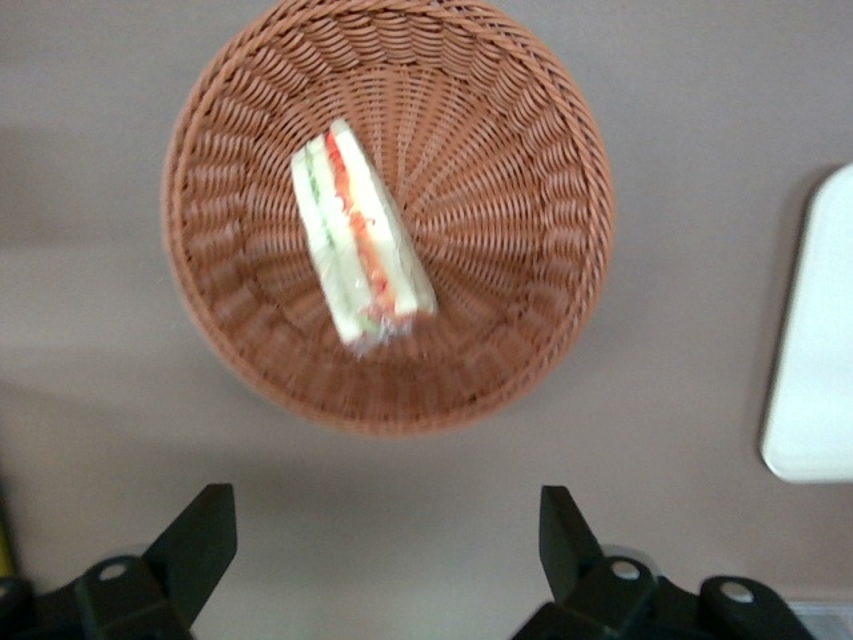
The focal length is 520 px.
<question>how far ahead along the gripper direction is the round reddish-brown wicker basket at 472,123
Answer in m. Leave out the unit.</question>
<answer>0.218</answer>
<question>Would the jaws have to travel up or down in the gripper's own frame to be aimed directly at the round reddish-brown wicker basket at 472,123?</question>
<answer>up</answer>
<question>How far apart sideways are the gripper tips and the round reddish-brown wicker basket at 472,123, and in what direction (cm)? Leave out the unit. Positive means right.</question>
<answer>+4.2</answer>
